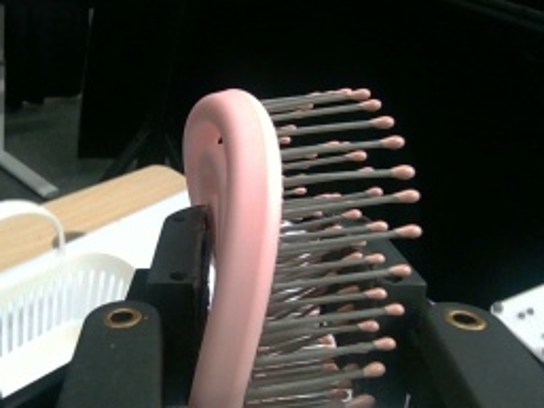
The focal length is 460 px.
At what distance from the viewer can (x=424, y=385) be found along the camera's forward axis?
0.077 meters

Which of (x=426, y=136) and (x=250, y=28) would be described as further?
(x=250, y=28)

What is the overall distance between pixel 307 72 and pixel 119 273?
1.194m

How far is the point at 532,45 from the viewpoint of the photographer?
1137mm

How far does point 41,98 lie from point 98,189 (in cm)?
189.5

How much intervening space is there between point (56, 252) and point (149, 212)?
26.7cm

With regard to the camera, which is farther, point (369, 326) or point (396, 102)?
point (396, 102)

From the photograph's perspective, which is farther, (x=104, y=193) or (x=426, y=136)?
(x=426, y=136)

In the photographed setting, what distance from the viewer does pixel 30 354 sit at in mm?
317

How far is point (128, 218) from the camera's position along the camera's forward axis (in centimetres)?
54.6

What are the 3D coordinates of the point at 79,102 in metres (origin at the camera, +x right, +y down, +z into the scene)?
(-1.025, -0.541, 2.364)

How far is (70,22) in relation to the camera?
2.137 metres

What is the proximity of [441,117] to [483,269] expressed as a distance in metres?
0.433

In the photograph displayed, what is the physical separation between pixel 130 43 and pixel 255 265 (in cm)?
162.1

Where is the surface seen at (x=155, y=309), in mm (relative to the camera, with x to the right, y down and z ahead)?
(-18, 17, 70)

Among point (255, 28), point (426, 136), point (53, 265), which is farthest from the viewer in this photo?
point (255, 28)

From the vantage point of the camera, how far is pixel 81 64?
2.309 meters

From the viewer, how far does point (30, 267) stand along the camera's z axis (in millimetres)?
292

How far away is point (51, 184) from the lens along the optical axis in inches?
64.24

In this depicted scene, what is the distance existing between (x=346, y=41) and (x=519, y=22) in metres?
0.424

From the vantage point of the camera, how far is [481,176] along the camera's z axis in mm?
1266

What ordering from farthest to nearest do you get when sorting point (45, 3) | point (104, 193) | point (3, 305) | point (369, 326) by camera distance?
point (45, 3) → point (104, 193) → point (3, 305) → point (369, 326)

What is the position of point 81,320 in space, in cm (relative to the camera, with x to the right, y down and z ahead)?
(-15.3, 9.4, 35.2)
